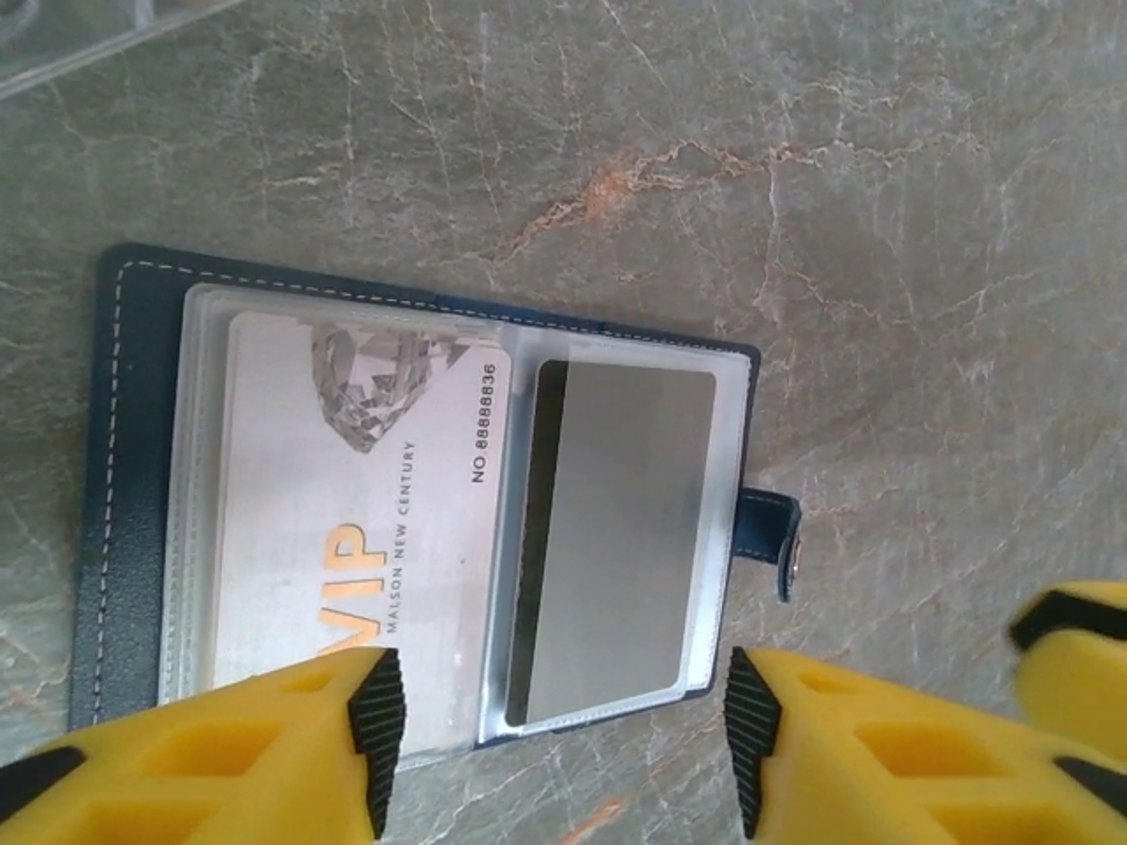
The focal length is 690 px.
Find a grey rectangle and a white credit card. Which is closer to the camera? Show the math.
Grey rectangle: pixel (636, 423), depth ≈ 17.1 cm
White credit card: pixel (365, 426), depth ≈ 13.2 cm
Depths: 13.2 < 17.1
Closer to the camera: white credit card
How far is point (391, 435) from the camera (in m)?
0.135
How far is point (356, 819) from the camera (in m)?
0.076
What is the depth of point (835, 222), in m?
0.219
